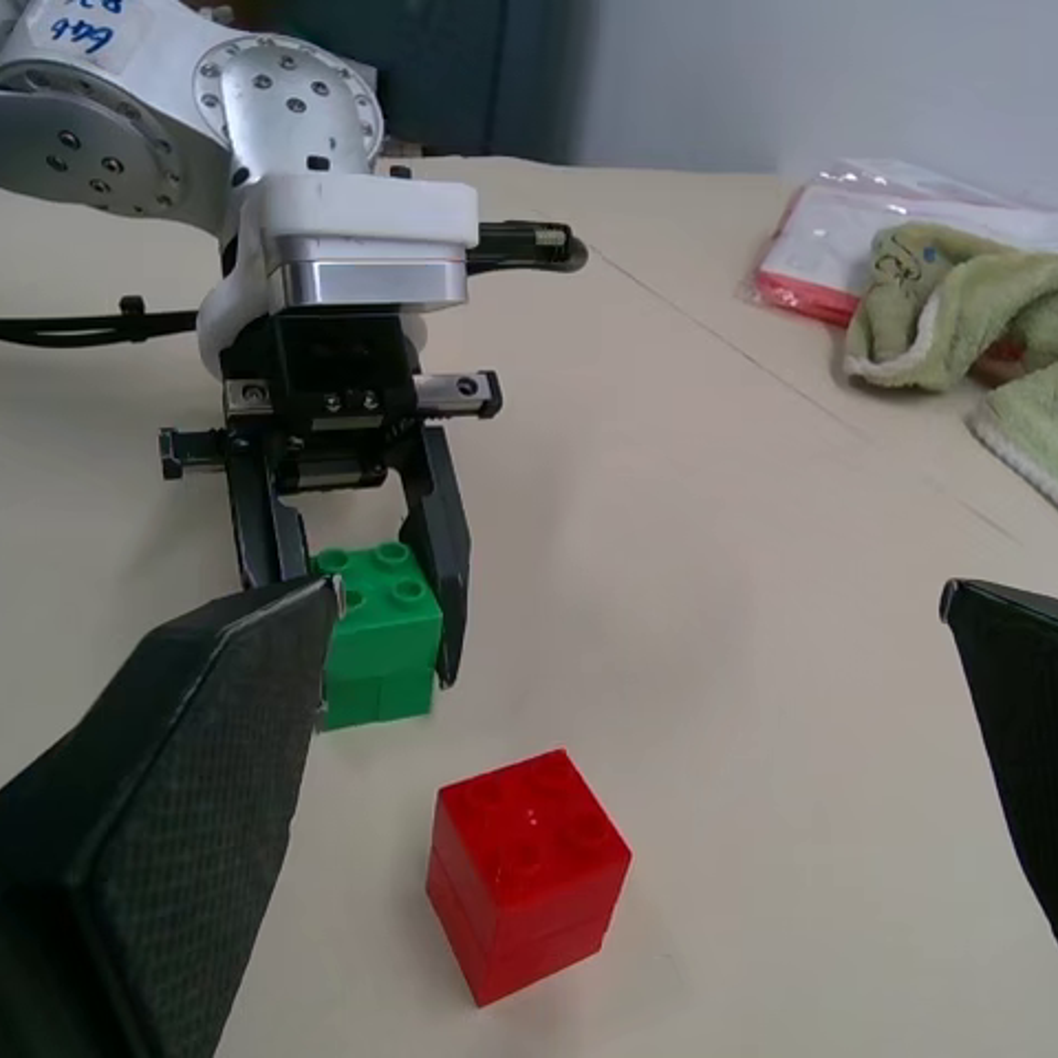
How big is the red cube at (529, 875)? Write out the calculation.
Real size ≈ 4.7 cm
Opposite edges: (482, 773), (570, 964)
Apparent size = √((570 - 482)² + (964 - 773)²) = 210 px
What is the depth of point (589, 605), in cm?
29.8
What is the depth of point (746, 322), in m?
0.56
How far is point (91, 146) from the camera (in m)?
0.25
